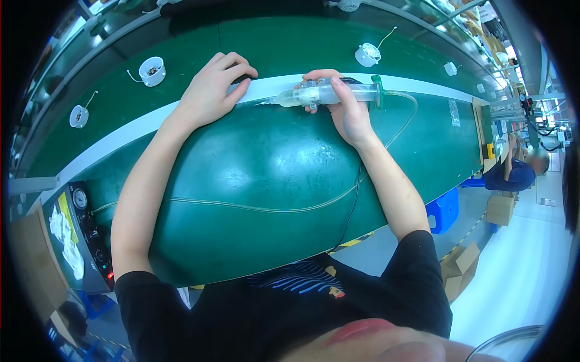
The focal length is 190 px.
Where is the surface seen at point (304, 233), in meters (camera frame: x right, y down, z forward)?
(0.021, 0.085, 0.334)

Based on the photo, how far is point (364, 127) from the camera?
254 mm

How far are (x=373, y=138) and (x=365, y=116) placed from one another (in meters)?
0.046

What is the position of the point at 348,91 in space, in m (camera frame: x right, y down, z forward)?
(0.071, -0.125, 0.212)

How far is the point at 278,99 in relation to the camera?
25.6cm

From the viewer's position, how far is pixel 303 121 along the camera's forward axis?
0.307 meters

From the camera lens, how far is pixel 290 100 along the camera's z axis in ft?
0.825

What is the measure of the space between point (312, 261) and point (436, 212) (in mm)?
994

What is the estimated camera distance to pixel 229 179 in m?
0.290

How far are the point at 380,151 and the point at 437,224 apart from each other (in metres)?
1.050

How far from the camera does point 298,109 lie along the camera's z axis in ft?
0.991

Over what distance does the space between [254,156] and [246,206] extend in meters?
0.085

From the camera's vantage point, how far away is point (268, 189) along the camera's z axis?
306 mm

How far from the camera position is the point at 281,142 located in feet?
0.994

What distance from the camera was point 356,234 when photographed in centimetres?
35.7

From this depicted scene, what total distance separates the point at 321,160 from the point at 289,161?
0.193 feet

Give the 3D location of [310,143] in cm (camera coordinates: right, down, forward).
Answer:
(3.0, -7.6, 31.5)
